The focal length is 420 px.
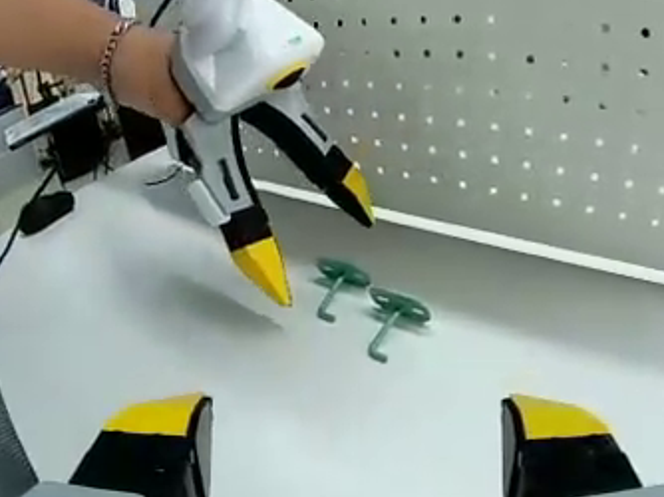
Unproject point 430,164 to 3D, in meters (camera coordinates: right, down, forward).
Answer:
(0.079, -0.067, 0.328)

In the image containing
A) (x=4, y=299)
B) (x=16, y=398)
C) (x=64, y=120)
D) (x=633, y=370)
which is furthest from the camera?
(x=64, y=120)

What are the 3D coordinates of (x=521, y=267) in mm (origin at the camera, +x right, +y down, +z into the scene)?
(145, 17, 300)

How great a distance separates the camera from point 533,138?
10.29 inches

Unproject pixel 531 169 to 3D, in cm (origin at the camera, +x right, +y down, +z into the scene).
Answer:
(14.4, -5.4, 27.5)

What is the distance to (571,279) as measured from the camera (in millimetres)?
278

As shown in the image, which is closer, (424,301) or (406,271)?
(424,301)

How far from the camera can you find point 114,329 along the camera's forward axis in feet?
0.999

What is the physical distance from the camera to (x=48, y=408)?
23.5 cm

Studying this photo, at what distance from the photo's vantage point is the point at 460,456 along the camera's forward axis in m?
0.188

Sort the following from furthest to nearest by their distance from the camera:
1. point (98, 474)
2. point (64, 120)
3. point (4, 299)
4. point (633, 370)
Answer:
1. point (64, 120)
2. point (4, 299)
3. point (633, 370)
4. point (98, 474)

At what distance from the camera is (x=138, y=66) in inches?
9.19

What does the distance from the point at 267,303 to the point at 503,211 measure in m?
0.195

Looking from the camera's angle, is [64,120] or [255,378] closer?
[255,378]

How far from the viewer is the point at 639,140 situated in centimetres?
21.3

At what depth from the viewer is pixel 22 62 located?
21.0cm

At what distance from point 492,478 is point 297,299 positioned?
7.40 inches

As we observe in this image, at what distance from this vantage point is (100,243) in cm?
42.9

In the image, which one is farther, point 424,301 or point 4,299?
point 4,299

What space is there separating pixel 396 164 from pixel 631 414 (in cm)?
26.4

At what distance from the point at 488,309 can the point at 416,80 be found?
17.5cm

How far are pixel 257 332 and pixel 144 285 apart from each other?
0.137 meters

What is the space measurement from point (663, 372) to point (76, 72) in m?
0.430
